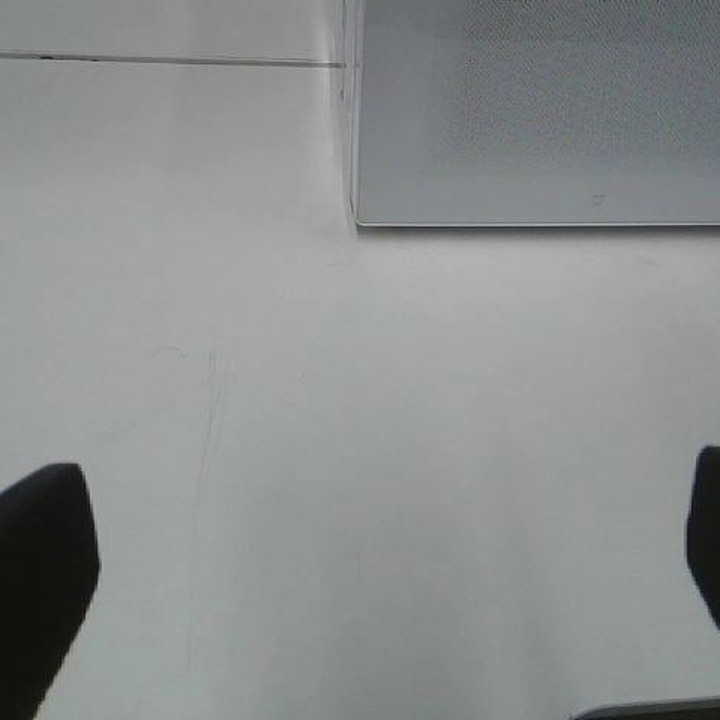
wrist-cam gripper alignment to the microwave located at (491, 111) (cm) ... 6.2 to the right, then 3.4 up
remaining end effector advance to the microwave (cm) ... 37.8
